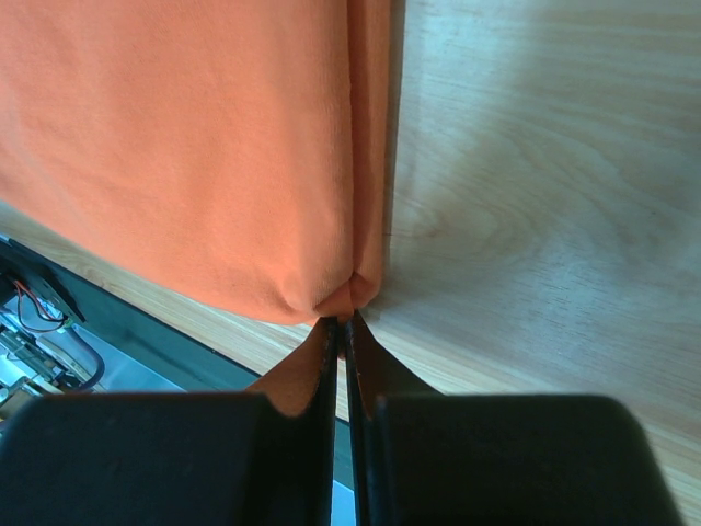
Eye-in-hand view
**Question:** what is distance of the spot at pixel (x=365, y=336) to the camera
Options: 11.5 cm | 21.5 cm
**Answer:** 11.5 cm

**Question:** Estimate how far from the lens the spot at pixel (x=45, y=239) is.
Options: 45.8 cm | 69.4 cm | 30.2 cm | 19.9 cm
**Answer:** 30.2 cm

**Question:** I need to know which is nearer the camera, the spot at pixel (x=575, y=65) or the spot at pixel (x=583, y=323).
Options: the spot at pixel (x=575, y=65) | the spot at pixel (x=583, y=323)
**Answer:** the spot at pixel (x=575, y=65)

